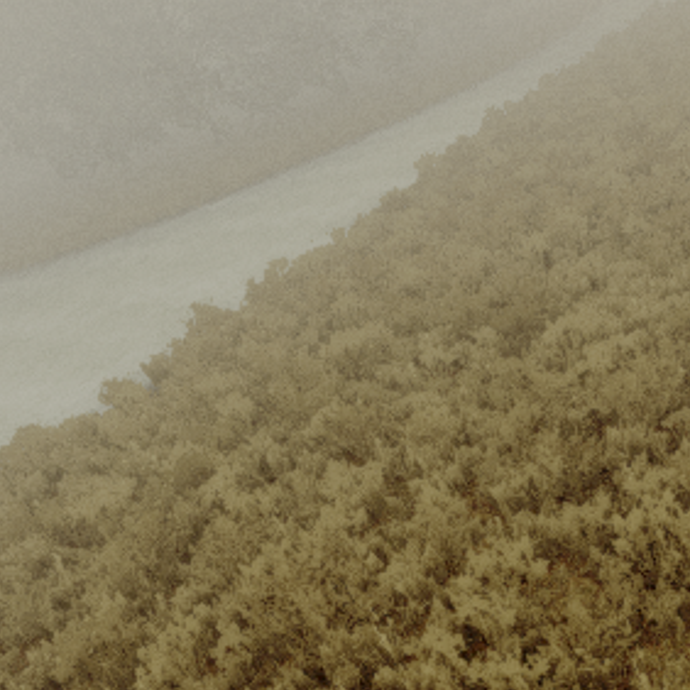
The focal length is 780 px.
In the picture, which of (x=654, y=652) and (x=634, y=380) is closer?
(x=654, y=652)

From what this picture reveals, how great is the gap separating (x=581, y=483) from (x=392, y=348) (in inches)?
155

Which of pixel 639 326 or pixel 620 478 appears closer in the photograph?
pixel 620 478

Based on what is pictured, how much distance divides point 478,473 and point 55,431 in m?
6.97

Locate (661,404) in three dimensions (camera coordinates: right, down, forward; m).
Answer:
(2.81, 0.54, 6.59)

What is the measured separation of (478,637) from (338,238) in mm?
12261

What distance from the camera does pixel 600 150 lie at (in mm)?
15302

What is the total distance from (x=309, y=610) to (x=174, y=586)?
242cm

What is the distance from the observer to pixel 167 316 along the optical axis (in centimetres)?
1812

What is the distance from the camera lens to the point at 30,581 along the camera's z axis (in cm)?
833

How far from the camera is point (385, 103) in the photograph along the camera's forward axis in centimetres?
3449

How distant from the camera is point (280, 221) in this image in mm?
23481

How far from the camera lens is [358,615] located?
18.7 ft

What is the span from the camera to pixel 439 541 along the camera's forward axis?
6.17 metres

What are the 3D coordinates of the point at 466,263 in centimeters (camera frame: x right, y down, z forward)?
(181, -115, 1132)

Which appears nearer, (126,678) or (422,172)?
(126,678)

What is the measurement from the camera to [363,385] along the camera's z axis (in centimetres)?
907

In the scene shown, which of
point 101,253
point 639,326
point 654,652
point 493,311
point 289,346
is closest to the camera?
point 654,652

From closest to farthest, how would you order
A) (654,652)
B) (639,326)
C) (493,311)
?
1. (654,652)
2. (639,326)
3. (493,311)

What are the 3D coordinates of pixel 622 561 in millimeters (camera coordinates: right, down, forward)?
(1990, 1549, 5267)

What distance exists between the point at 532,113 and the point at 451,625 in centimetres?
1967

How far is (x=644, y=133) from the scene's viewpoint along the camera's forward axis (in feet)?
50.7
